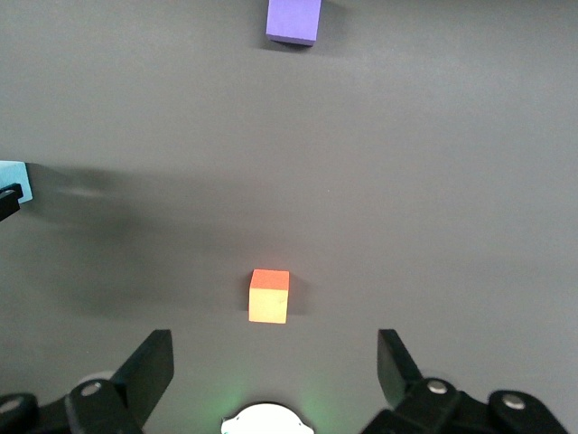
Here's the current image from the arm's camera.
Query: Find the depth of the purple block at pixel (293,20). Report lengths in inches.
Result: Depth: 16.4 in.
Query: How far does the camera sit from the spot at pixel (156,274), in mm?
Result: Roughly 599 mm from the viewpoint.
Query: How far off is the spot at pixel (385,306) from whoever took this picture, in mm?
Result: That's 615 mm.
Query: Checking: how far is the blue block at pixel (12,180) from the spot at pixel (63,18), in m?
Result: The distance is about 0.238 m.
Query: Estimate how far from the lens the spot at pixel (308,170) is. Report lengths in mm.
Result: It's roughly 536 mm from the lens.
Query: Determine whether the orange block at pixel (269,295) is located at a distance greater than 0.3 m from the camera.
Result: yes
